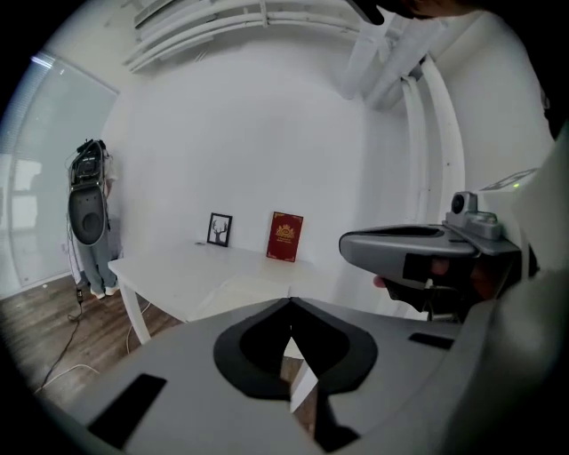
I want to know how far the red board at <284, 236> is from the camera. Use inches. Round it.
Roughly 30 in from the viewpoint.
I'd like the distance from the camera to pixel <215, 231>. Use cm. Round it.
Pixel <215, 231> sits about 81 cm away.
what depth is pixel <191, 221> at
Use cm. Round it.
83 cm, roughly.
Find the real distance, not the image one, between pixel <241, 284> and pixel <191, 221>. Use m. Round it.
The distance is about 0.69 m.
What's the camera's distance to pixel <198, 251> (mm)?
Pixel <198, 251> sits about 636 mm away.
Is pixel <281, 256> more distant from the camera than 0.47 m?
Yes.
